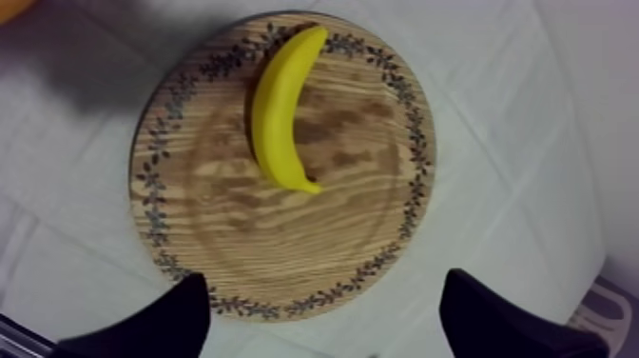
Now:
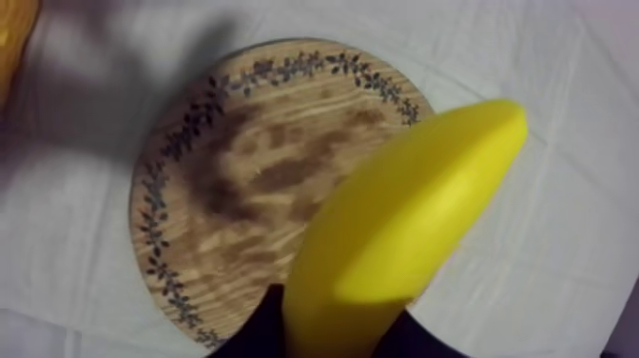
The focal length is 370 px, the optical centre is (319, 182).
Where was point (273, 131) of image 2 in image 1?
[301, 90]
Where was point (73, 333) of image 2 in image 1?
[33, 217]
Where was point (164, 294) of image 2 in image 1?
[144, 204]
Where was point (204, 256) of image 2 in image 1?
[196, 180]
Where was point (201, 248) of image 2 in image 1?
[196, 171]
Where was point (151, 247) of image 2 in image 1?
[151, 152]
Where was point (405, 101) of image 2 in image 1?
[415, 109]
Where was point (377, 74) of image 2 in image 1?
[401, 78]
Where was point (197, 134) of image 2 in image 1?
[238, 65]
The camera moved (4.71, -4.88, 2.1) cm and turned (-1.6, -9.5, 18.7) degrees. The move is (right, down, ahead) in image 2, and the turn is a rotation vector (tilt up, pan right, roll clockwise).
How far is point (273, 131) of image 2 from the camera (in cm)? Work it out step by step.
Same point in image 1: (301, 90)
Lens distortion: small
Without the rotation = (301, 90) rotated by (1.6, 9.5, -18.7) degrees = (331, 80)
Shift in x = 331 − 273 = 58 px
Pixels from centre = 331 − 319 = 12 px
Depth = (focal length × move right − pixels from centre × move ahead) ÷ shift = (370 × 4.71 − 12 × 2.1) ÷ 58 = (1742.7 − 25.2) ÷ 58 = 1717.5 ÷ 58 = 29.6 cm
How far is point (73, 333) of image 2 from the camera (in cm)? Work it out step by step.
Same point in image 1: (33, 217)
Lens distortion: too large to triangulate
Depth ≈ 27.6 cm
